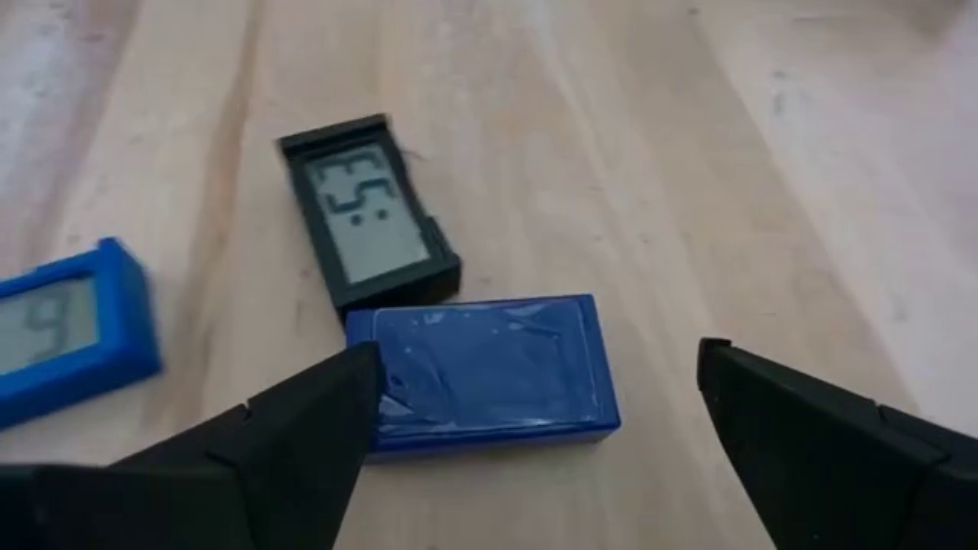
Operator: If the small black clock at (369,210) got shoved toward the brighter blue clock at (69,327), would it move to the right from the camera's view?
Robot: no
Operator: If a laser dot intended for the brighter blue clock at (69,327) fell on the small black clock at (369,210), would the dot be off to the right or left of where it should be?
Robot: right
Operator: If a loop walks image rows from top to bottom, which of the brighter blue clock at (69,327) or the small black clock at (369,210) does it hit first?
Robot: the small black clock
